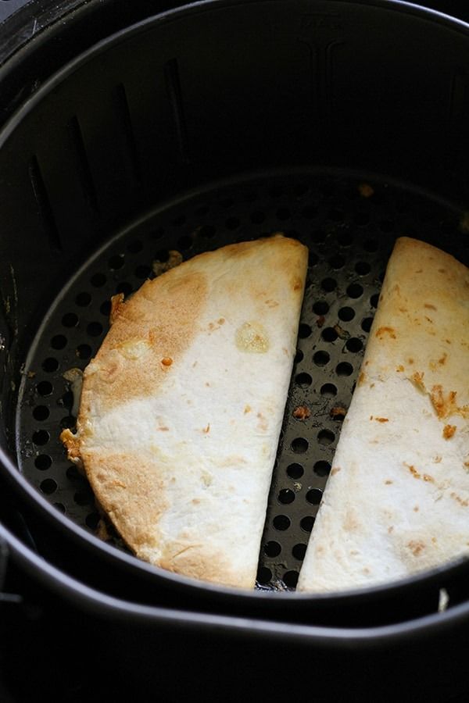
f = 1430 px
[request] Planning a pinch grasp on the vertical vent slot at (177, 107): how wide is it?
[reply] 0.6 cm.
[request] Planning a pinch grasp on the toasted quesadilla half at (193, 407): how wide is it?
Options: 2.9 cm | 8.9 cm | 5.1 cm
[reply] 8.9 cm
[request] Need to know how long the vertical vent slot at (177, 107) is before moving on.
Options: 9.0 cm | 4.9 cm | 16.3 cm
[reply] 4.9 cm
